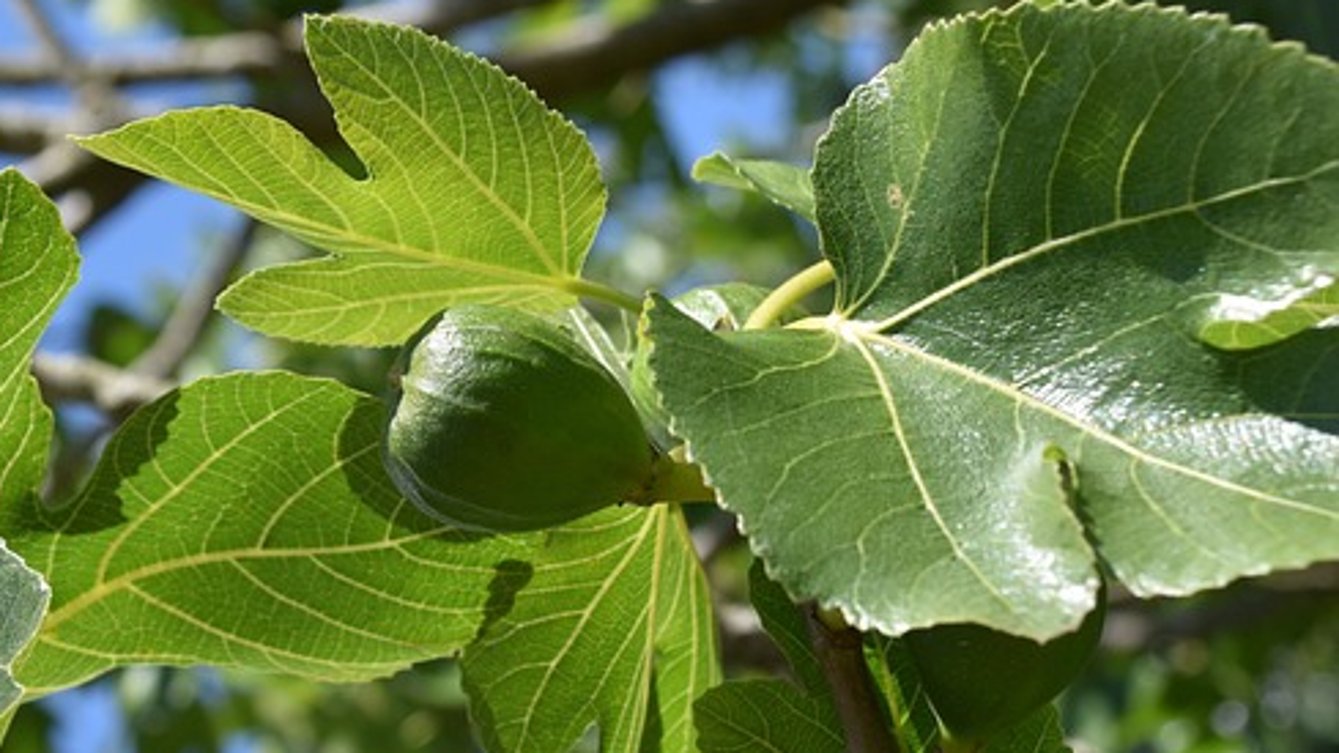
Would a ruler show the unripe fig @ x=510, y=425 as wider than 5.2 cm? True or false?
false

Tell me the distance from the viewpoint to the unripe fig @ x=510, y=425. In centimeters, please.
48.2

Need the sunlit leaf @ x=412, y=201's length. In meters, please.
0.085

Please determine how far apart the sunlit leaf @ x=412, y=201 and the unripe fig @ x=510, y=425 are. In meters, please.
0.056

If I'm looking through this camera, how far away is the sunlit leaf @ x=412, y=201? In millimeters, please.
521

